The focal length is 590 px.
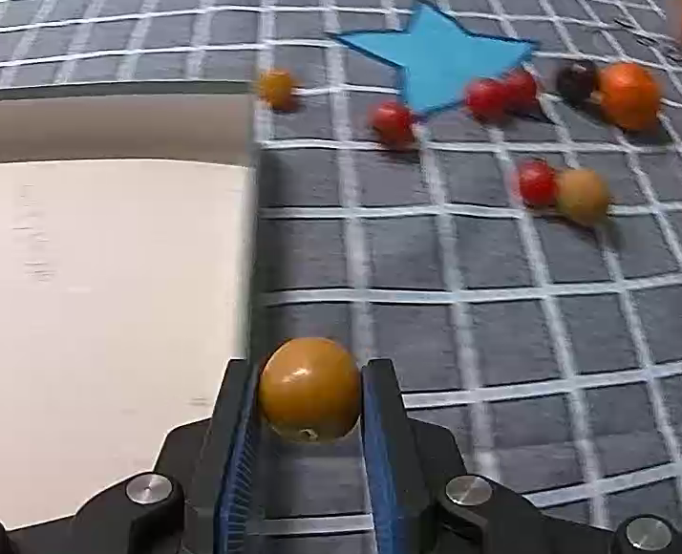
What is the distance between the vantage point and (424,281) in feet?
0.76

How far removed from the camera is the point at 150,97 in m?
0.24

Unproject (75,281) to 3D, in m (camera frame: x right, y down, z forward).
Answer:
(-0.104, 0.003, 0.217)

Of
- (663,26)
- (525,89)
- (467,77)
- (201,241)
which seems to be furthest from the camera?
(663,26)

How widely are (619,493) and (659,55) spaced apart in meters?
0.31

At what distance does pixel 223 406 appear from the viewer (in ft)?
0.34

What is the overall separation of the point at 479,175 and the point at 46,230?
0.646ft

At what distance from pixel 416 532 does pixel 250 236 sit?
16.1 centimetres

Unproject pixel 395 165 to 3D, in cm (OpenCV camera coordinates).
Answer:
(2.6, -5.1, 26.8)

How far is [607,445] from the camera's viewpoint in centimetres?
19.7

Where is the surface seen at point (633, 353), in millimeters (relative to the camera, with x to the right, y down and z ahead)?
(120, 33, 220)

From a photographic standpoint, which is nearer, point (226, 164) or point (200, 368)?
point (200, 368)

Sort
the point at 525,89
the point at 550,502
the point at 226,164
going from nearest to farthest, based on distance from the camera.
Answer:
1. the point at 550,502
2. the point at 226,164
3. the point at 525,89

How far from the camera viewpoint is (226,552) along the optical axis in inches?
2.90

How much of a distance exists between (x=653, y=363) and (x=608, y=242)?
0.06 metres

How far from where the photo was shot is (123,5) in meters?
0.34

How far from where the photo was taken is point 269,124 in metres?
0.28

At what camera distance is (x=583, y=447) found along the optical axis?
197 mm

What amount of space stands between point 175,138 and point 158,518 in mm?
211

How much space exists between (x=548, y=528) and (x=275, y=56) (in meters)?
0.29

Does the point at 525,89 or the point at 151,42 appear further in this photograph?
the point at 151,42

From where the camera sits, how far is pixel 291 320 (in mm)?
217

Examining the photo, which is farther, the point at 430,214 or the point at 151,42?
the point at 151,42
